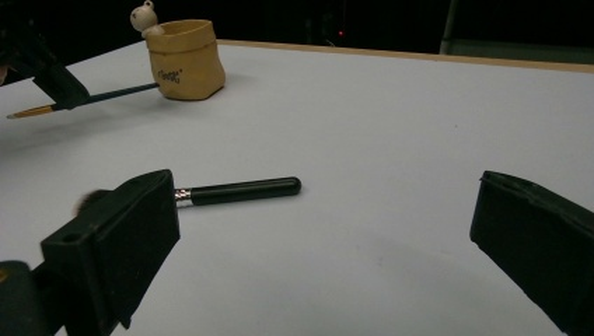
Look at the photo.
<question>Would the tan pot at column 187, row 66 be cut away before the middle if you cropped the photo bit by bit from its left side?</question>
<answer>Yes.</answer>
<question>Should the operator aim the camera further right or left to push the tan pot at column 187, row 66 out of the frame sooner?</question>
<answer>Right.</answer>
